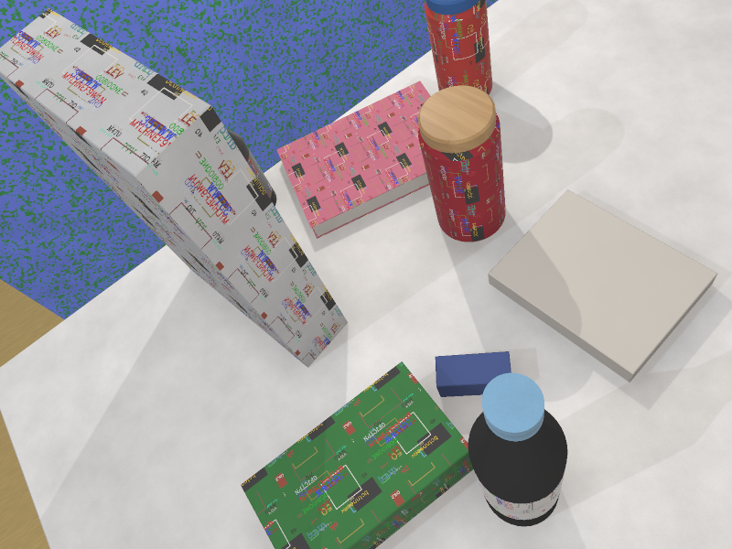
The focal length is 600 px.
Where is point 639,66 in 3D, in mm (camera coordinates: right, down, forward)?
(304, -231, 670)

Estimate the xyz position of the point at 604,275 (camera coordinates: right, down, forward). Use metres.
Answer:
(0.213, 0.001, 0.538)

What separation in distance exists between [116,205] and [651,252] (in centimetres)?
79.2

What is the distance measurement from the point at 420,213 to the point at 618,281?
211 millimetres

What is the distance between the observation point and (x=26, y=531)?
1.488m

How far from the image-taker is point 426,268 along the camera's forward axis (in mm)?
610

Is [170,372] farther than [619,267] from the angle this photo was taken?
Yes

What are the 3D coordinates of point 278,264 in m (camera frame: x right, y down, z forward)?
(-0.068, -0.007, 0.468)

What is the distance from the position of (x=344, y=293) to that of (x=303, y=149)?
18.9 centimetres

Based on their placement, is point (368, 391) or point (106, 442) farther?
point (106, 442)

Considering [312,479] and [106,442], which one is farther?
[106,442]

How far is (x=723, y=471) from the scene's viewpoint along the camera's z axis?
462mm

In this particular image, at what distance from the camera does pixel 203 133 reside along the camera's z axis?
35.0cm

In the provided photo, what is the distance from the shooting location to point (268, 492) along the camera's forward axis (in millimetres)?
477

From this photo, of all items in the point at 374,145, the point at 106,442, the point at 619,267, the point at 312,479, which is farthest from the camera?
the point at 374,145

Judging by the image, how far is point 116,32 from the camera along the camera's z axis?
2.618 feet

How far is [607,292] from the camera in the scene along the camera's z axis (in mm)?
530

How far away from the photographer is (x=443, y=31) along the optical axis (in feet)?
1.993

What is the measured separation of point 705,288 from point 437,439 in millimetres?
267

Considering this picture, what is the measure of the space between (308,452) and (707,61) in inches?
22.93

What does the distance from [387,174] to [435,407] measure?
277mm

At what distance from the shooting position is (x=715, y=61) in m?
0.649

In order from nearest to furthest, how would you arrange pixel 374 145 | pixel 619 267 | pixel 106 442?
pixel 619 267 < pixel 106 442 < pixel 374 145
